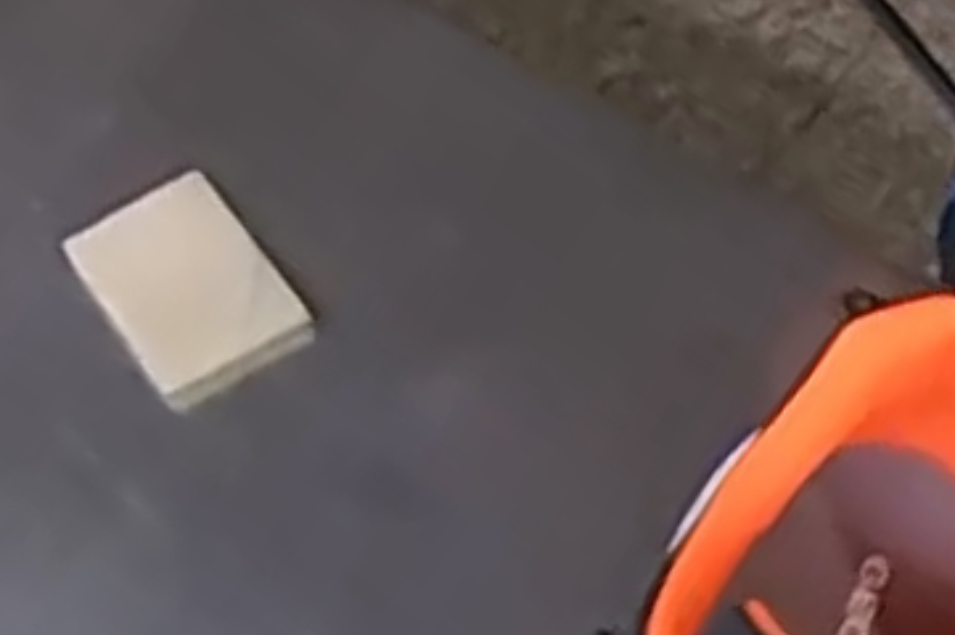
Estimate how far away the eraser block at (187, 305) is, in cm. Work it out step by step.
Edge pixels: (131, 201), (247, 375)
True size: about 5.2 cm
Size in the image = sqrt((247 - 131)^2 + (375 - 201)^2) = 209 px
Focal length: about 1780 px
Depth = focal length * true size / size in the image = 1780 * 5.2 / 209 = 44.3 cm
